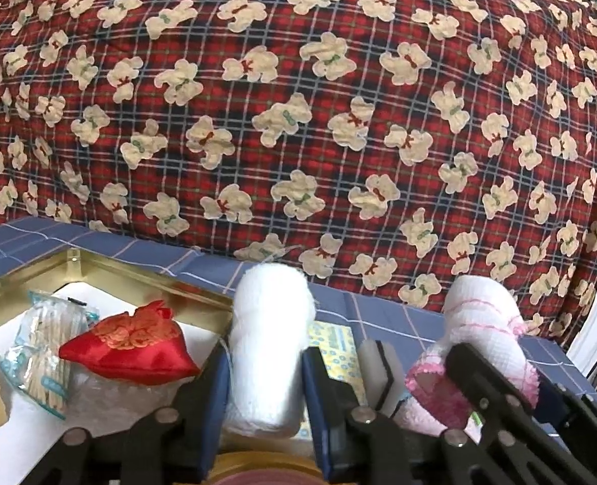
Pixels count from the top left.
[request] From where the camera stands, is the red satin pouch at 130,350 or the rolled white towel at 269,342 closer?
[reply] rolled white towel
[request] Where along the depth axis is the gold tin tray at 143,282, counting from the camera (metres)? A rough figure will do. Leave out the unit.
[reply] 0.26
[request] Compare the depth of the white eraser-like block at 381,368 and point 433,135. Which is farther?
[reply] point 433,135
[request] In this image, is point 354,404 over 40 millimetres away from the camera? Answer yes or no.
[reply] Yes
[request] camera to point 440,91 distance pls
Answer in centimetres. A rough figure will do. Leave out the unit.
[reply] 39
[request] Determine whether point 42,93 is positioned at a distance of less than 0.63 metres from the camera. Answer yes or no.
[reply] Yes
